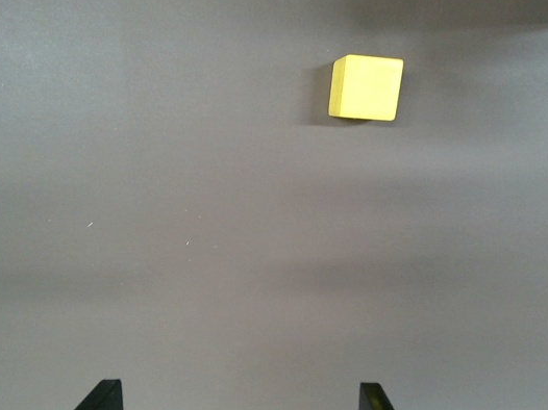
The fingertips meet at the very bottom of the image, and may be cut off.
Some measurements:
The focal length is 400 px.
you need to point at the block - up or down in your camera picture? Go up.
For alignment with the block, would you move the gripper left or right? Right, judging by the image.
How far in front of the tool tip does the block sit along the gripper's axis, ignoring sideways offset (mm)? Something like 193 millimeters.
